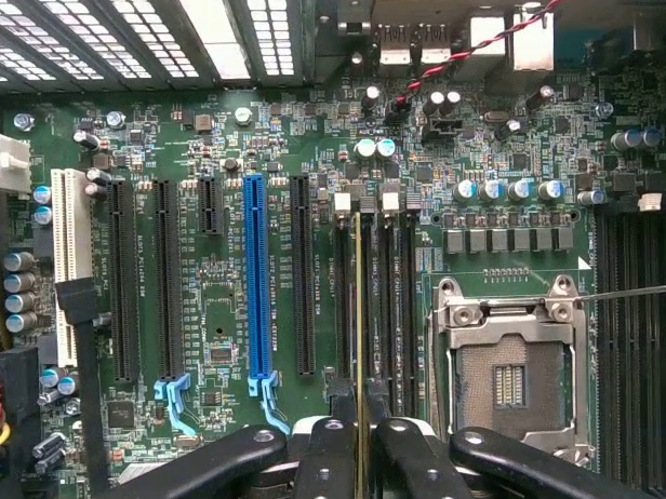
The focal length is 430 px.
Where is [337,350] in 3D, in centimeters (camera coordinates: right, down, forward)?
(0.2, 4.7, 19.7)

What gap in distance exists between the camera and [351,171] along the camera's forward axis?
19.9 cm

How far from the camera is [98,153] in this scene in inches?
7.63

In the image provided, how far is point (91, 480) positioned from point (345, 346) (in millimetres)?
131

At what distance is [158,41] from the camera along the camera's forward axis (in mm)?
152

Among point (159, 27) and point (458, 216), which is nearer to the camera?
point (159, 27)

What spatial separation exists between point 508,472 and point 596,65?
0.644 ft

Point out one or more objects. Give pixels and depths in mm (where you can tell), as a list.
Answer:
- ram (358, 311)
- motherboard (221, 311): 197 mm
- processor socket (513, 367): 201 mm

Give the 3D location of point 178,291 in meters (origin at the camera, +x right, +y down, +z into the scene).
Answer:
(-0.071, 0.019, 0.194)

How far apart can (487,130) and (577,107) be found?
0.151 ft

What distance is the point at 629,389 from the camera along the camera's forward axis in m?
0.201

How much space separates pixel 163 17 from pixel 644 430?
0.270 metres

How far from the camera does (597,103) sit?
20.5 centimetres

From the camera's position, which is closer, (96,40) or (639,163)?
(96,40)

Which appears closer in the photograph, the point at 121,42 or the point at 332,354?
the point at 121,42

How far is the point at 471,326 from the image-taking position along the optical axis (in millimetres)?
197

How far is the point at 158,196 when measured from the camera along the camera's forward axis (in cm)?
18.7

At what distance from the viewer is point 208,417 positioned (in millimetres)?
197
